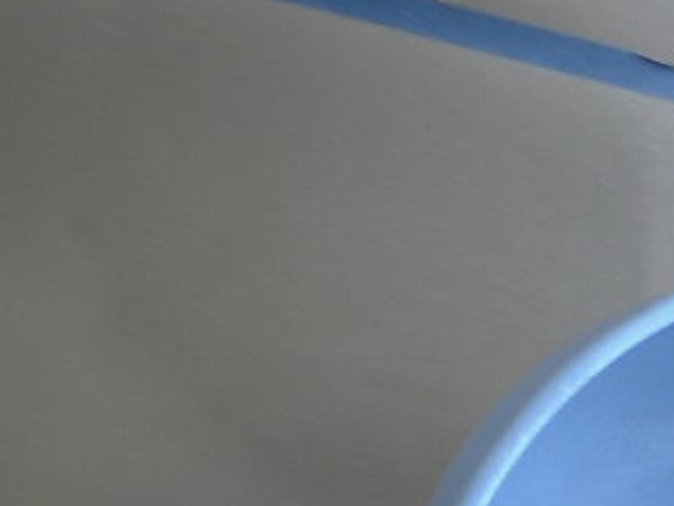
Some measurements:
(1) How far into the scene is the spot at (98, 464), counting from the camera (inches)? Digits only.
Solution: 9.9
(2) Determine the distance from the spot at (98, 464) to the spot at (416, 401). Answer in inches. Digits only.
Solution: 3.2
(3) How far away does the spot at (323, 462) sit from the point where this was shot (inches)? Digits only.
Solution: 10.3
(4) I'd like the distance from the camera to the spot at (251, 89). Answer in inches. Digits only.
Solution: 9.8
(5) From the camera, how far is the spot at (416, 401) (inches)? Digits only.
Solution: 10.3
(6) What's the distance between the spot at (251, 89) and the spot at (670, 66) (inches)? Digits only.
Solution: 4.5
